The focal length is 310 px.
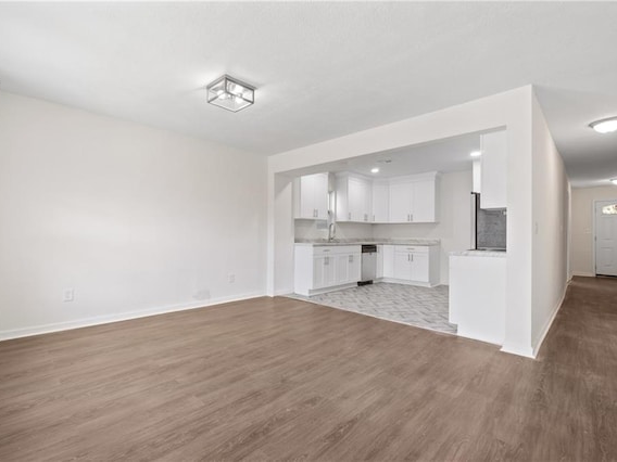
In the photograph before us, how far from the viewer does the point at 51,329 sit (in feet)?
11.1

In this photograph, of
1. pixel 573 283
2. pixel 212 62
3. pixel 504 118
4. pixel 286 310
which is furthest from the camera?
pixel 573 283

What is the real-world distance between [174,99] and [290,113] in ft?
4.10

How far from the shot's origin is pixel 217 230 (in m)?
4.89

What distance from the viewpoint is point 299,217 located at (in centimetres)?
610

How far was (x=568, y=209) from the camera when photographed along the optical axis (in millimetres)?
7318

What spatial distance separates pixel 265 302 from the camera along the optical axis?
5.04 metres

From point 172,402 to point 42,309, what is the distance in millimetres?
2368

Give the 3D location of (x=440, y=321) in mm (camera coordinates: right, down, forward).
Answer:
(1658, 1139, 3945)

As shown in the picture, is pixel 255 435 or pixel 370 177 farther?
pixel 370 177

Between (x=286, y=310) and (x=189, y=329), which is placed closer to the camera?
(x=189, y=329)

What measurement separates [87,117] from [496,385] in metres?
4.87

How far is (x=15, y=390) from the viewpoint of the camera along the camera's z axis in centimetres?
215

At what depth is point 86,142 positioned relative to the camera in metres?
3.62

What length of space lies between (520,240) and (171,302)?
13.9 ft

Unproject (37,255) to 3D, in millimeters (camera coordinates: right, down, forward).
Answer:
(-2889, 258, 3290)

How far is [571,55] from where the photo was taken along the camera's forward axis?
2.38m

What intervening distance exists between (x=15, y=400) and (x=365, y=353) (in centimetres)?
260

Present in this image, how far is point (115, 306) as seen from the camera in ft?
12.6

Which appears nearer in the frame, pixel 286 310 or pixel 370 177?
pixel 286 310

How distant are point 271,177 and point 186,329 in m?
3.02

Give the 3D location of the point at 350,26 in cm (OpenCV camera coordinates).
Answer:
(28, -136, 207)

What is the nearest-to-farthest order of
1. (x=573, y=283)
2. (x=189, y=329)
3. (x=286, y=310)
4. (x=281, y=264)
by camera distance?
(x=189, y=329)
(x=286, y=310)
(x=281, y=264)
(x=573, y=283)
